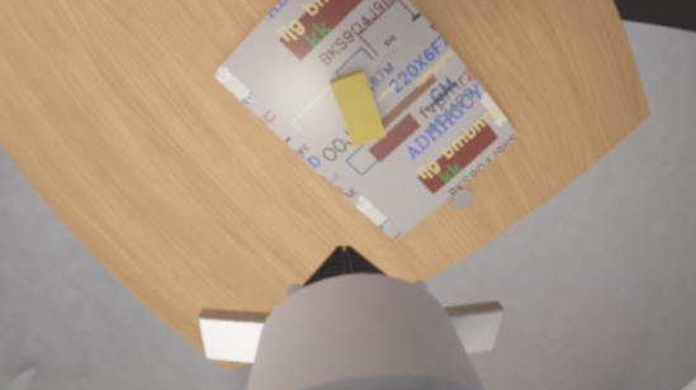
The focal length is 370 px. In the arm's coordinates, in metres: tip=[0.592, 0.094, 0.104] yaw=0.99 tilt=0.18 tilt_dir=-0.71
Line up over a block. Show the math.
Block: pixel (358, 108)
Spot straight below the gripper: (336, 124)
Gap right in the picture ≈ 0.018 m
Gap up in the picture ≈ 0.020 m
Picture right, in the arm's axes = (cos(yaw), sin(yaw)) = (cos(0.99), sin(0.99)) = (0.549, 0.836)
Picture up, in the arm's axes = (-sin(yaw), cos(yaw)) = (-0.836, 0.549)
Move = gap right · picture right + gap up · picture up = 0.018 · (0.549, 0.836) + 0.020 · (-0.836, 0.549) = (-0.007, 0.026) m
Target = tip + move = (0.592, 0.094) + (-0.007, 0.026) = (0.585, 0.120) m
Distance to move = √((-0.007)² + 0.026²) = 0.027 m
Lined up before the move (within 0.02 m)? 0.027 ≥ 0.02, so no
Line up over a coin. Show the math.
Coin: pixel (462, 198)
Spot straight below the gripper: (336, 124)
Gap right in the picture ≈ 0.136 m
Gap up in the picture ≈ -0.084 m
Picture right, in the arm's axes = (cos(yaw), sin(yaw)) = (cos(0.99), sin(0.99)) = (0.549, 0.836)
Picture up, in the arm's axes = (-sin(yaw), cos(yaw)) = (-0.836, 0.549)
Move = gap right · picture right + gap up · picture up = 0.136 · (0.549, 0.836) + (-0.084) · (-0.836, 0.549) = (0.145, 0.068) m
Target = tip + move = (0.592, 0.094) + (0.145, 0.068) = (0.737, 0.162) m
Distance to move = √(0.145² + 0.068²) = 0.160 m
Lined up before the move (within 0.02 m)? 0.160 ≥ 0.02, so no
